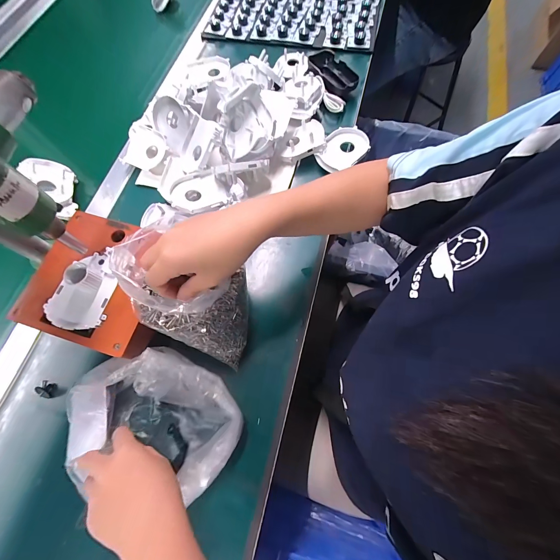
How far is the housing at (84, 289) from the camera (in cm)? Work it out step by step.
Edge pixels: (112, 248), (63, 329)
Physical size: about 10.7 cm
Size in pixels = sqrt((112 - 63)^2 + (329 - 248)^2) = 95 px
Focal length: about 270 px
Depth = focal length * physical size / size in pixels = 270 * 10.7 / 95 = 30.4 cm
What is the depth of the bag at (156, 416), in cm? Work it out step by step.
Edge pixels: (68, 427), (243, 427)
Physical size: about 19.3 cm
Size in pixels = 243 - 68 = 175 px
Depth = focal length * physical size / size in pixels = 270 * 19.3 / 175 = 29.8 cm
